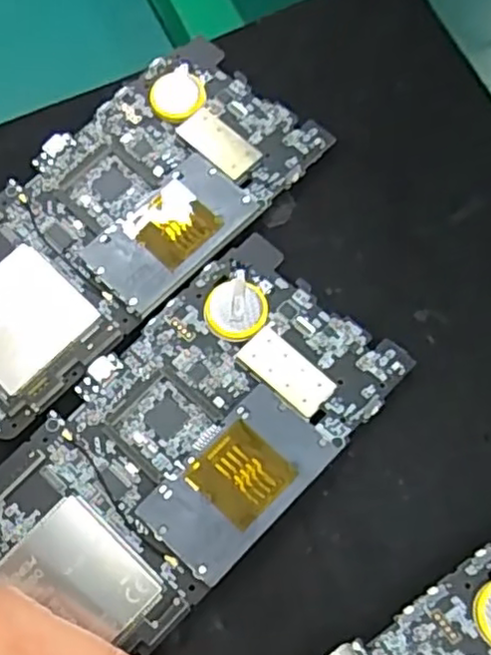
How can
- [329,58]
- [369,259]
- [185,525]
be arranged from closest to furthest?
[185,525]
[369,259]
[329,58]

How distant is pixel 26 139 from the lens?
0.835 feet

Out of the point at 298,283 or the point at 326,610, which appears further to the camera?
the point at 298,283

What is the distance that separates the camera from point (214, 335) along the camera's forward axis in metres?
0.23

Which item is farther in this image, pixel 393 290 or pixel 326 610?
pixel 393 290

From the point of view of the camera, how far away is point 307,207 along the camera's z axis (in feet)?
0.83

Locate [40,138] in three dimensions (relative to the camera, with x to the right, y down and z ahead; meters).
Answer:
(-0.077, -0.070, 0.252)

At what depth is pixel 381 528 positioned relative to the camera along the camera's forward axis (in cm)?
21.2

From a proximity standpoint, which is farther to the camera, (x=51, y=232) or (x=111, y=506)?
(x=51, y=232)

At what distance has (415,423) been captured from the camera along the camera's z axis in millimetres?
222

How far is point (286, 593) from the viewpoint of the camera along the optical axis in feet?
0.67

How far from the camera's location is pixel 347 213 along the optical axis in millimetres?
250

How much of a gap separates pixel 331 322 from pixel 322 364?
15 millimetres

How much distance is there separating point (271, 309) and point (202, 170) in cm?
5.6

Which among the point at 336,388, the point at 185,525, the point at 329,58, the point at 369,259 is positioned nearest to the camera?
the point at 185,525

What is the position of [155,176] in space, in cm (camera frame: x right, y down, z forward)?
(-3.3, -5.3, 24.7)

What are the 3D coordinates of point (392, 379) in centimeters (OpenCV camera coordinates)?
(4.5, 1.7, 22.5)

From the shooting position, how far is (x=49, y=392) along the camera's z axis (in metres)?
0.21

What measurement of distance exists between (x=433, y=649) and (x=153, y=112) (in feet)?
0.66

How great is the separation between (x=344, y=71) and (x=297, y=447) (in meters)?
0.14

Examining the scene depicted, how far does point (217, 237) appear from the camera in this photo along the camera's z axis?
236 mm

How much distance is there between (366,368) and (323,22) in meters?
0.14

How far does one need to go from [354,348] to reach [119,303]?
78mm
